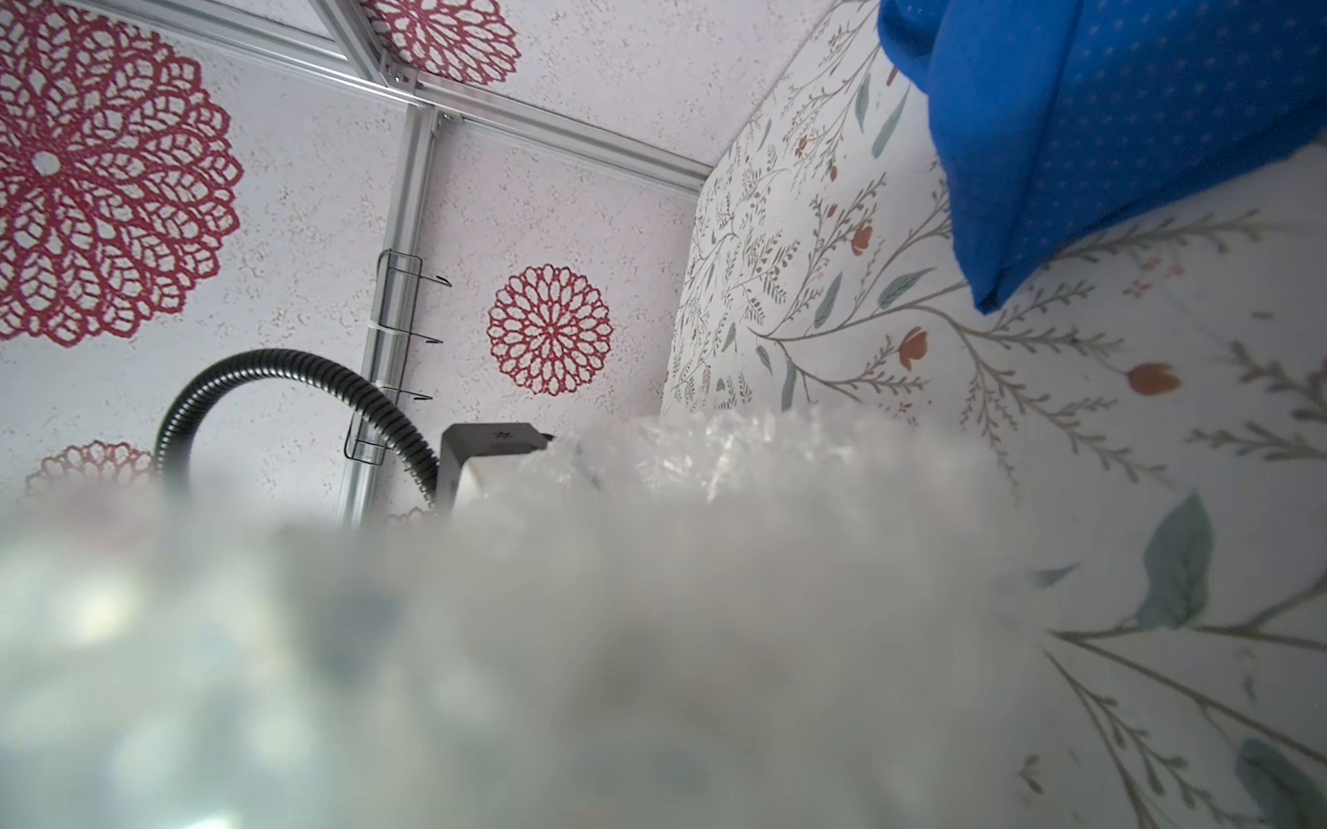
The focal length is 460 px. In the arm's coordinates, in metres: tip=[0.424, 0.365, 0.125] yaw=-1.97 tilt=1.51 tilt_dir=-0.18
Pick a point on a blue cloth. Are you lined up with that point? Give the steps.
Blue cloth: at (1103, 105)
Where the gripper would land if lowered straight down: (1071, 729)
Offset right in the picture ≈ 0.106 m
Offset up in the picture ≈ 0.085 m
Picture right, in the arm's axes = (cos(yaw), sin(yaw)) = (cos(-1.97), sin(-1.97)) = (-0.389, -0.921)
Picture up, in the arm's axes = (-sin(yaw), cos(yaw)) = (0.921, -0.389)
Move = offset right × picture right + offset up × picture up = 0.106 × (-0.389, -0.921) + 0.085 × (0.921, -0.389) = (0.037, -0.131) m
Goal = tip + move = (0.424, 0.365) + (0.037, -0.131) = (0.461, 0.234) m
Distance to move = √(0.037² + (-0.131)²) = 0.136 m
Lined up (within 0.02 m)? 0.136 ≥ 0.02, so no
